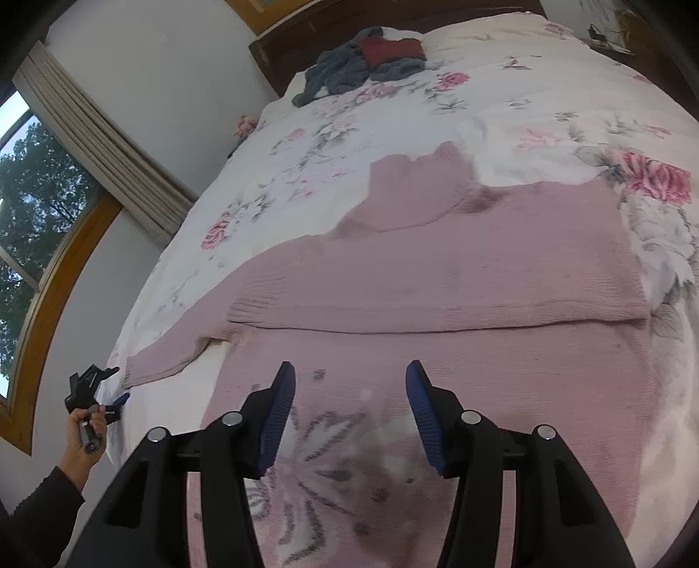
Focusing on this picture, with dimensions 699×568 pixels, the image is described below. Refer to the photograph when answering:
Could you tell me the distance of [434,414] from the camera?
0.081m

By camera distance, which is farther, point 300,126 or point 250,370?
point 300,126

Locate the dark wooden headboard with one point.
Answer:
[393,17]

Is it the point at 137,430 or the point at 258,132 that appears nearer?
the point at 137,430

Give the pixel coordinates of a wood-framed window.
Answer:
[39, 227]

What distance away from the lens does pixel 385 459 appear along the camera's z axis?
17.2 cm

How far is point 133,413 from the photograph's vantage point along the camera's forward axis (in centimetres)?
37.6

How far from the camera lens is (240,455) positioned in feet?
0.208

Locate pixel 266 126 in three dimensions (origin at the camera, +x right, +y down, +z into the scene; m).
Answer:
(-0.418, -0.854, 1.090)

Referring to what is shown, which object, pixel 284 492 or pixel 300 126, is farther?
pixel 300 126

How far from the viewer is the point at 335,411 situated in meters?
0.216

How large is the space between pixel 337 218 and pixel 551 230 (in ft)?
0.956

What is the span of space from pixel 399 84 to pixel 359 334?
2.543 ft

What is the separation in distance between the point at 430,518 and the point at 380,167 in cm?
46.1

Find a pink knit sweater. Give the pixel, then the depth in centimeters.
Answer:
(437, 279), 24.1 centimeters

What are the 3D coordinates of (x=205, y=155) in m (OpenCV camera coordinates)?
(-0.984, -0.967, 1.434)

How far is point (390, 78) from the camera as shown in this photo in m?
0.664

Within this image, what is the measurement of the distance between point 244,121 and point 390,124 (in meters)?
1.617

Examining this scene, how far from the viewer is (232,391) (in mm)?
287

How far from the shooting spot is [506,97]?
33.3 centimetres
